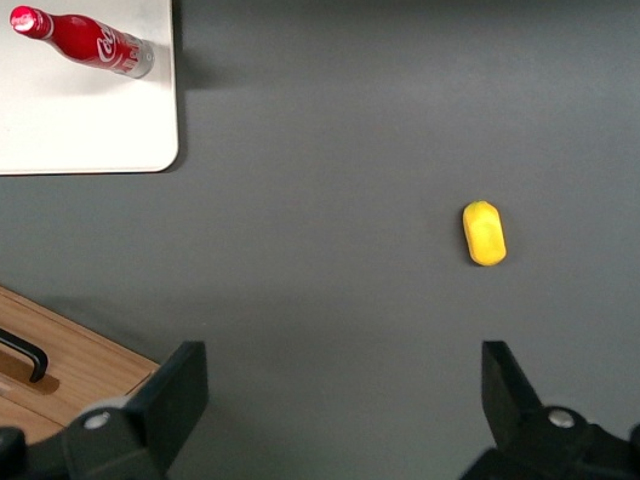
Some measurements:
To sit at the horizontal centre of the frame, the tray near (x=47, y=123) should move right.
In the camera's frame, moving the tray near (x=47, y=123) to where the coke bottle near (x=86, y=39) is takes 136 millimetres to the right, 70 millimetres up and 136 millimetres back.
